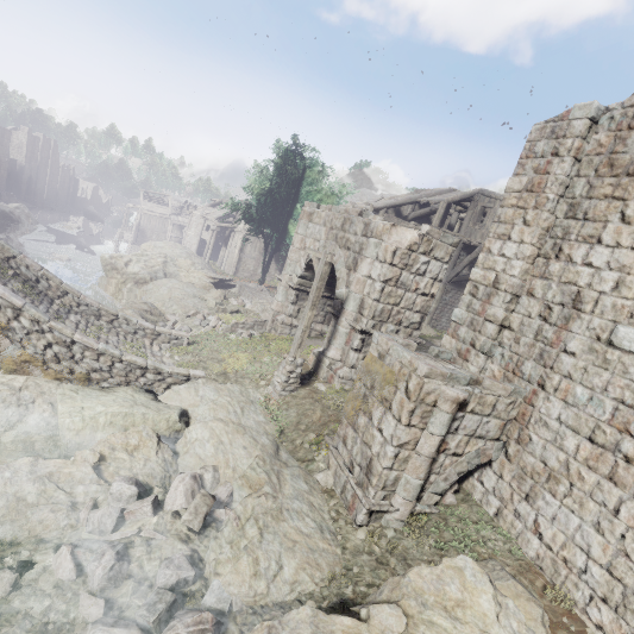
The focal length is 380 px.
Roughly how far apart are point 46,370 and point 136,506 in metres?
5.72

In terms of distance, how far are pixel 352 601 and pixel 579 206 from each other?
862 centimetres

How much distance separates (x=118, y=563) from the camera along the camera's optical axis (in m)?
6.00

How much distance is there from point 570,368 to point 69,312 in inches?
586

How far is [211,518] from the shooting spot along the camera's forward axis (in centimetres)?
752

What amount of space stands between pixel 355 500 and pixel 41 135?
91.9 metres

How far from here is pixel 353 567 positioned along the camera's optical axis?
269 inches

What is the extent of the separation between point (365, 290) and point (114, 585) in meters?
10.3

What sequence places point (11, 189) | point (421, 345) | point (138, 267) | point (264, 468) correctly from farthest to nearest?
point (11, 189), point (138, 267), point (421, 345), point (264, 468)

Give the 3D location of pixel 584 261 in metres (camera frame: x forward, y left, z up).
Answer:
(7.76, -5.14, 1.05)

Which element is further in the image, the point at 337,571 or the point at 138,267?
the point at 138,267

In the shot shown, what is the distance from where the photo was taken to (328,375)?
13.6 m

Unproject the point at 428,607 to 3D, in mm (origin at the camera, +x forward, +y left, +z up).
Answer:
(4431, -1333, -3493)

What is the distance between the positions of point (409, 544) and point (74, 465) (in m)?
7.16

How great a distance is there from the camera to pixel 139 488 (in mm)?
7633

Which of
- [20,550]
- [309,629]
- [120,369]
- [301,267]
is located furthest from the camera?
[301,267]

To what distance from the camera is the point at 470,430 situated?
7902mm

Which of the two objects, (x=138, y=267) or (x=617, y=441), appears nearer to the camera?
(x=617, y=441)

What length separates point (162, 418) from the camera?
9.68 metres

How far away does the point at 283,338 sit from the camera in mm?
17781

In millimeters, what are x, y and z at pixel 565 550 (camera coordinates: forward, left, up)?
(6729, -4373, -4139)

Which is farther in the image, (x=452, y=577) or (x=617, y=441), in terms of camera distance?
(x=617, y=441)

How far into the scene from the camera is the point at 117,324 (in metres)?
14.3
